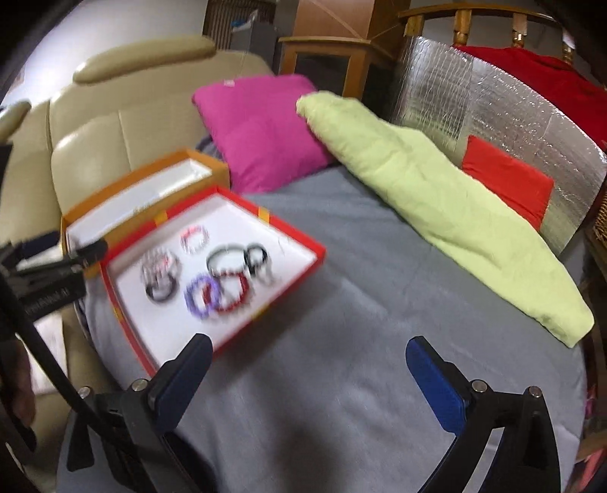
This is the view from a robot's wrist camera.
The range from the camera to the spot at [211, 321] is 24.9 centimetres.
The Euclidean distance from the spot at [211, 321] to the spot at [376, 448] measures 22.9 centimetres.
Of the spot at [376, 448] and the spot at [314, 123], the one farther from the camera is the spot at [314, 123].
Looking at the spot at [315, 347] and the spot at [401, 138], the camera sits closer to the spot at [315, 347].
distance from the spot at [401, 138] to the spot at [314, 123] is roughly 26.1 centimetres
Along the camera's viewing axis, the spot at [433, 207] is 37.9 centimetres out.
